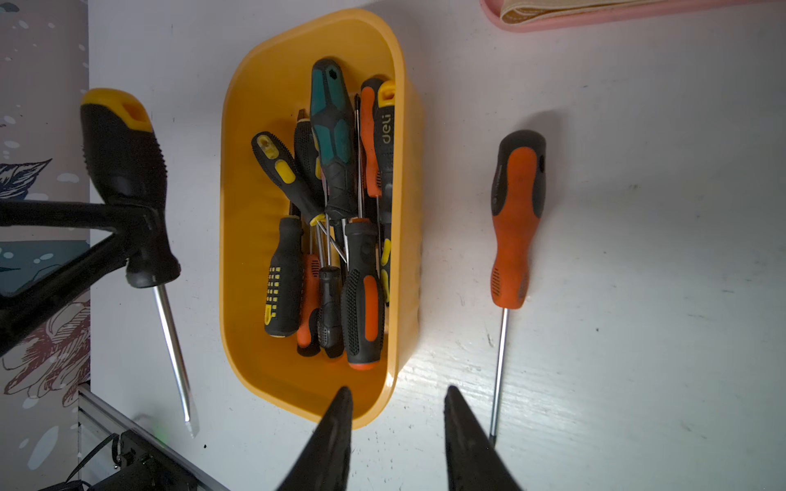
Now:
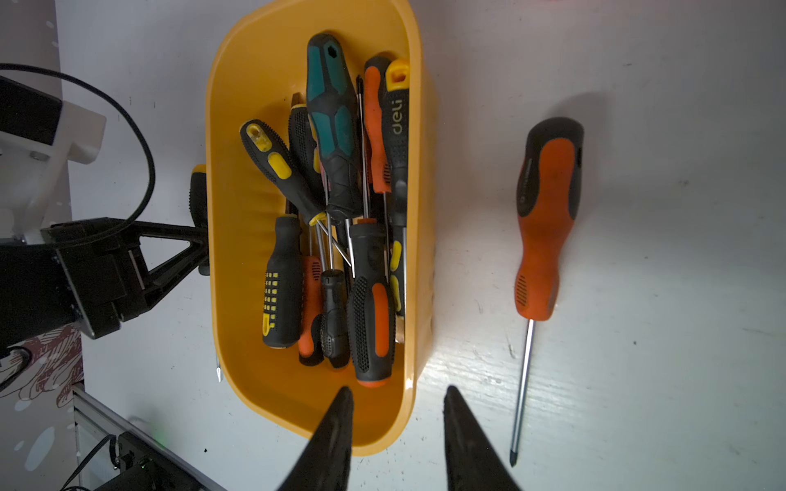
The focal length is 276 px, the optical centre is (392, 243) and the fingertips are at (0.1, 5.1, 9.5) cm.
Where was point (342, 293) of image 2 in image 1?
[338, 287]
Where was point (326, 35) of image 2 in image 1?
[328, 60]
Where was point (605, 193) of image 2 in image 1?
[567, 196]
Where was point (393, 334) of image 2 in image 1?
[382, 322]
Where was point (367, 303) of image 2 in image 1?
[358, 292]
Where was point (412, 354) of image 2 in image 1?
[395, 333]
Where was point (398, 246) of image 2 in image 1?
[388, 244]
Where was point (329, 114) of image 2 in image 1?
[329, 127]
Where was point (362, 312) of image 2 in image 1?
[353, 300]
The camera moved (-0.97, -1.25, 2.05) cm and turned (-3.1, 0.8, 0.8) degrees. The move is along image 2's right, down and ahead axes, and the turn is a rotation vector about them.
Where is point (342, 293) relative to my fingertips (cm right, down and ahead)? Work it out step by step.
Match in image 1: (338, 287)
Lens distortion: small
With the camera's turn undone = (338, 287) rotated by (3.1, -0.8, -0.8) degrees = (335, 273)
Parallax in y = 273 - 293 = -20 px
Pixels from centre = 273 - 243 = 30 px
Depth = (focal length * move down - pixels from centre * move ahead) / parallax = (276 * (-1.25) - 30 * 2.05) / (-20) = (-345 - 61.5) / (-20) = -406.5 / (-20) = 20.3 cm
Right of the camera ~ -3.6 cm
Down from the camera ~ 3.4 cm
Offset = (right, down, depth) - fingertips = (-3.6, 3.4, 20.3) - (0.1, 5.1, 9.5) = (-3.7, -1.7, 10.8) cm
Would closing now pinch that exact spot? no
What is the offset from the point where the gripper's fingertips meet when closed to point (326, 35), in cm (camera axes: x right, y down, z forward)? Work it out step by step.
Match in image 1: (328, 60)
Lens distortion: small
With the camera's turn undone = (328, 60) rotated by (3.1, -0.8, -0.8) degrees = (319, 38)
Parallax in x = 319 - 326 = -7 px, too small to triangulate
Depth by eye ~ 17.1 cm
Right of the camera ~ -4.1 cm
Down from the camera ~ -12.0 cm
Offset = (right, down, depth) - fingertips = (-4.1, -12.0, 17.1) - (0.1, 5.1, 9.5) = (-4.2, -17.1, 7.6) cm
Would closing now pinch that exact spot? no
